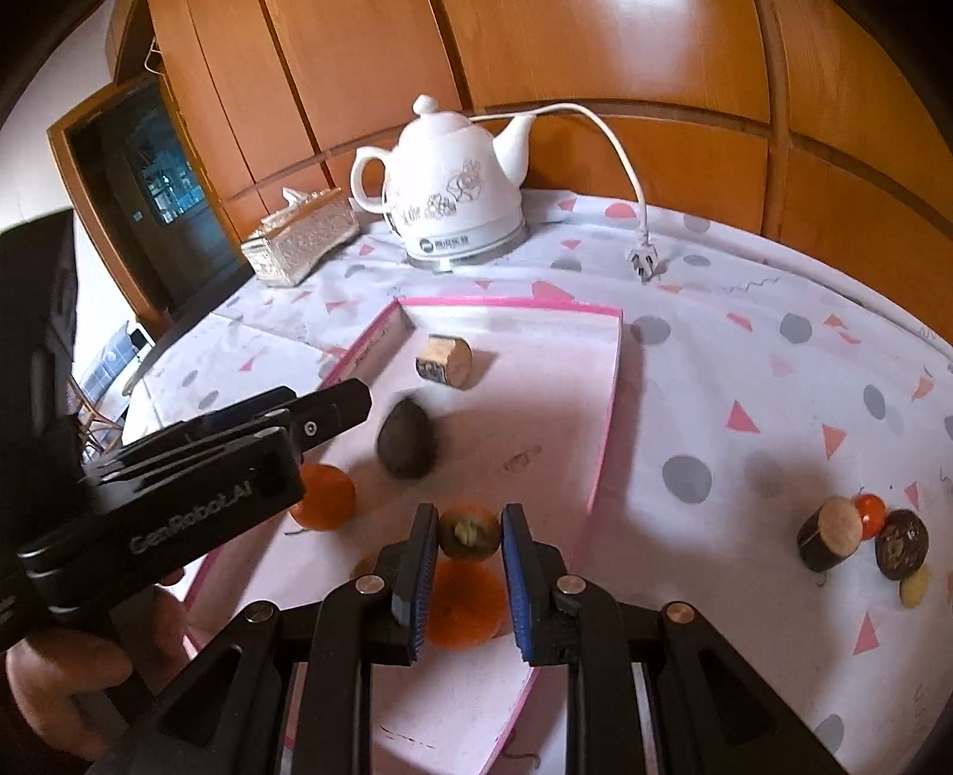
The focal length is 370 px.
In reality, the cut wood-like cylinder near x=445, y=362 is 3.5cm wide.
The dark round fruit near x=408, y=434 has a depth from the camera of 20.0cm.
The width across the dark round fruit near x=408, y=434 works out to 3.7cm.
Seen from the camera, the cut wood-like cylinder near x=445, y=362 lies at a depth of 22.6cm.
